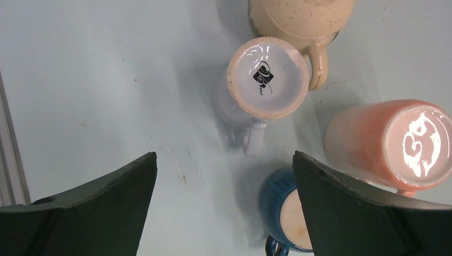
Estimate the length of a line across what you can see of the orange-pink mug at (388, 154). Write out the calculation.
Physical size ≈ 7.7 cm
Edge pixels: (388, 101), (388, 185)
Size in pixels = 185 - 101 = 84 px
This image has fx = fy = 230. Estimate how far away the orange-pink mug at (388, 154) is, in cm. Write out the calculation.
Distance from the camera = focal length · physical size / size in pixels = 230 · 7.7 / 84 = 21.1 cm
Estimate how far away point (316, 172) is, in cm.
11.2
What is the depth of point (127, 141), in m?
0.264
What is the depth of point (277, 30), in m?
0.211
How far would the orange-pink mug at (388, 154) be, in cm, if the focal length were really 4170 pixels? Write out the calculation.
Distance from the camera = focal length · physical size / size in pixels = 4170 · 7.7 / 84 = 382.2 cm
